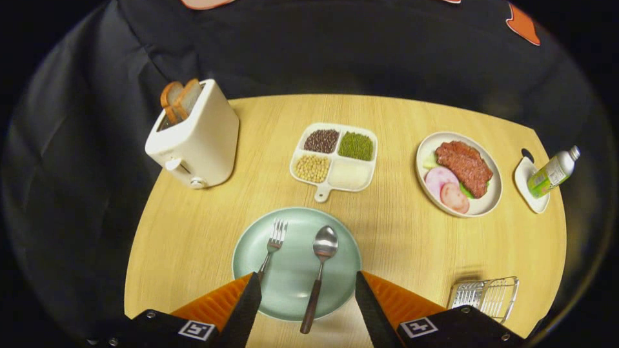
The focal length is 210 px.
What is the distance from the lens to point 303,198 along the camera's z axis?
1.290 feet

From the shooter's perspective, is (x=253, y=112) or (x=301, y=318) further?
(x=253, y=112)

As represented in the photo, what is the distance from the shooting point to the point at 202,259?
0.34 m

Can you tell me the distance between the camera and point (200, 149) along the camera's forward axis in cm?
33.2

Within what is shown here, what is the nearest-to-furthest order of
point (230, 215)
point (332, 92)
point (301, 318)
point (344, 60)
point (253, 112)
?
point (301, 318)
point (230, 215)
point (344, 60)
point (253, 112)
point (332, 92)

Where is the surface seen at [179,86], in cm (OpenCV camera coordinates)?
(-24.8, -20.1, 32.0)

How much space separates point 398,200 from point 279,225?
21.9 cm

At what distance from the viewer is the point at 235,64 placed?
0.59m

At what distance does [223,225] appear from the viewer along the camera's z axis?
38.0 cm

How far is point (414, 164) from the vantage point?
399mm

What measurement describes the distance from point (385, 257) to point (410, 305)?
0.808 ft

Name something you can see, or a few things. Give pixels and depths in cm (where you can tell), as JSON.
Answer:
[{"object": "white toaster", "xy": [197, 137], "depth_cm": 31.8}, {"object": "spoon", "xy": [319, 276], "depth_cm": 29.1}, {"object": "wire cutlery holder", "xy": [486, 298]}, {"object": "fork", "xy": [273, 248], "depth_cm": 33.0}, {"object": "pale green plate", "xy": [341, 259], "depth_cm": 30.5}, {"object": "bottle", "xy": [554, 172]}]

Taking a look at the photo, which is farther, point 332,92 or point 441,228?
point 332,92

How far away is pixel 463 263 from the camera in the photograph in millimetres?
267

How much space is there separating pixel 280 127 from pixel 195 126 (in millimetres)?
244

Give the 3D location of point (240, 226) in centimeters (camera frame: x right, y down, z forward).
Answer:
(-13.1, 11.3, 37.3)

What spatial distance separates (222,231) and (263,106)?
41.7cm

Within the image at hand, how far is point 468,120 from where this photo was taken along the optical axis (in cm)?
45.8
